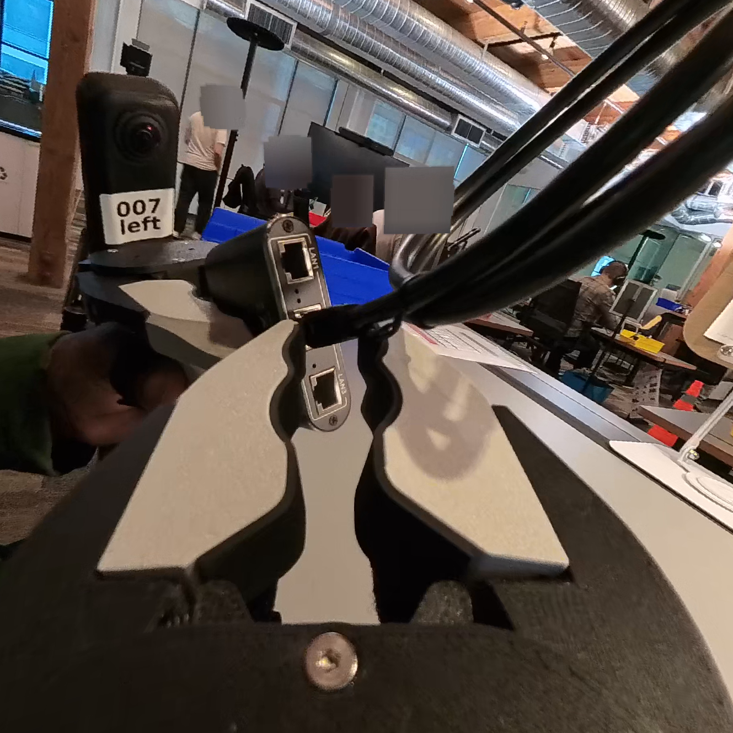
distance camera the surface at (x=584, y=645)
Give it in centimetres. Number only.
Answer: 5.8
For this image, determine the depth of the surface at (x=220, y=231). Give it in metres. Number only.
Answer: 0.653
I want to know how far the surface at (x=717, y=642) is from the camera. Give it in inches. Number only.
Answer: 12.0
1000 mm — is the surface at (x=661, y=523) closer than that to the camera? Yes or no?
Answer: yes
